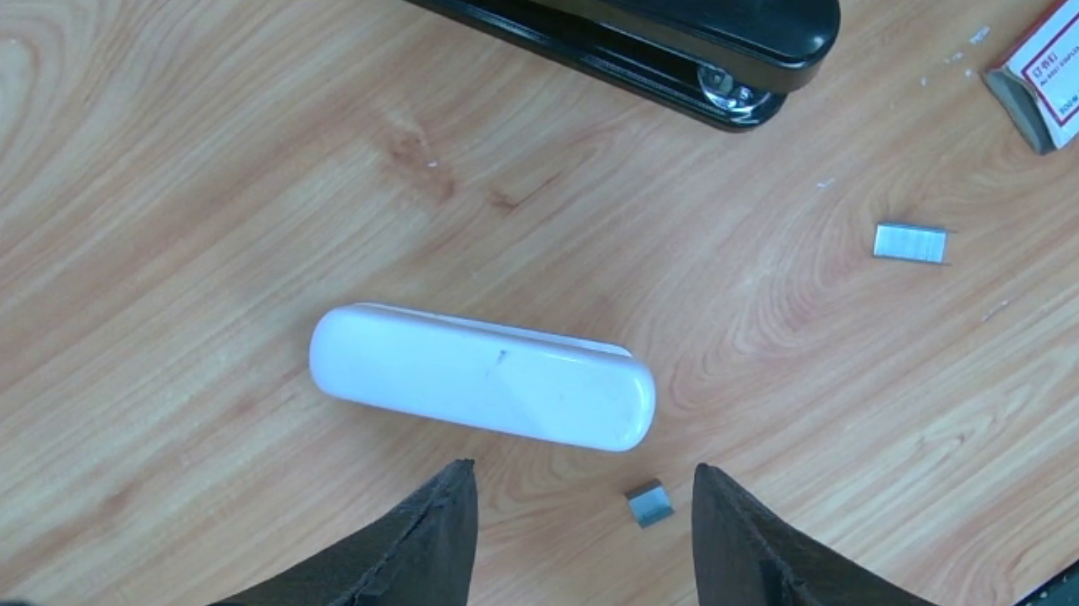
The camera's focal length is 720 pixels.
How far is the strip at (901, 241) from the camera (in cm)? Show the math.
Real size ≈ 2.8 cm
Edges: (875, 238), (944, 247)
Size in pixels = √((944 - 875)² + (247 - 238)²) = 70 px
Distance = focal length × real size / size in pixels = 720 × 2.8 / 70 = 28.8 cm
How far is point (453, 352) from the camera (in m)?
0.210
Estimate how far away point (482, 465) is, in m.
0.264
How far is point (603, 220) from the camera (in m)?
0.255
